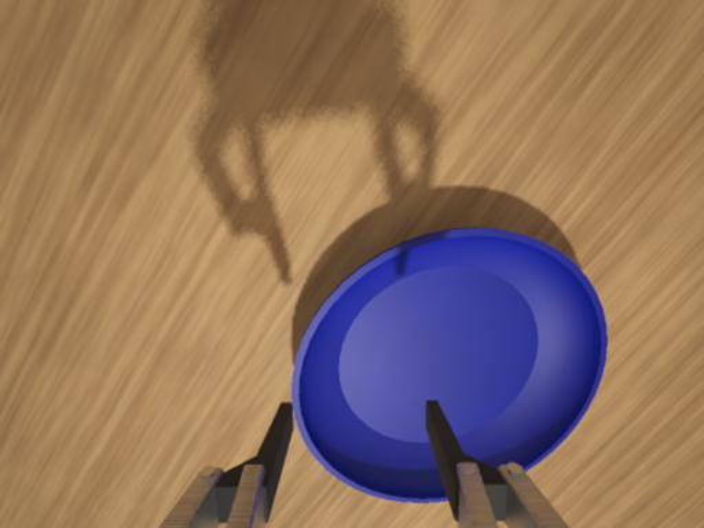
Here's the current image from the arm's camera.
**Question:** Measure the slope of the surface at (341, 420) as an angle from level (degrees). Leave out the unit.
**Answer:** 28

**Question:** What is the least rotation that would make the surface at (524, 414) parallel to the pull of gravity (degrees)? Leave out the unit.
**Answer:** 60

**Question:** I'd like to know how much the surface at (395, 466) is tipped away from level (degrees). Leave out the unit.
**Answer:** 37

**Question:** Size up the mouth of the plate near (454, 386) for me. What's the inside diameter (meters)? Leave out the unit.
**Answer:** 0.193

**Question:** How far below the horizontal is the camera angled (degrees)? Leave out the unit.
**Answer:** 70

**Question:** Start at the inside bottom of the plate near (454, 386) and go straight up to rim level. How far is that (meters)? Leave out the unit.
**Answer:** 0.025

